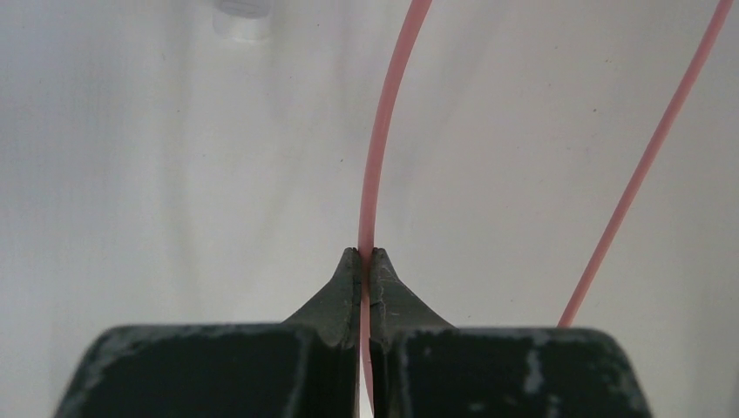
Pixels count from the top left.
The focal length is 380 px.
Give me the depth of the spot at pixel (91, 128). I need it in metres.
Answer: The depth is 0.211 metres.
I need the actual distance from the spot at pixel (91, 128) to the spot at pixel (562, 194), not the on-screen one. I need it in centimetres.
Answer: Around 32.0 centimetres.
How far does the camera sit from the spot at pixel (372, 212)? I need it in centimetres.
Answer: That's 25.7 centimetres.
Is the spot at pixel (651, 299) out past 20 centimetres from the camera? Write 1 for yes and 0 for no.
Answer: 1
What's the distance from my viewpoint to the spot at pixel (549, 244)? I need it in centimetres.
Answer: About 29.6 centimetres.
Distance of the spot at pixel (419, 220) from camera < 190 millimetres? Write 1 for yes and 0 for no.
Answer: 0
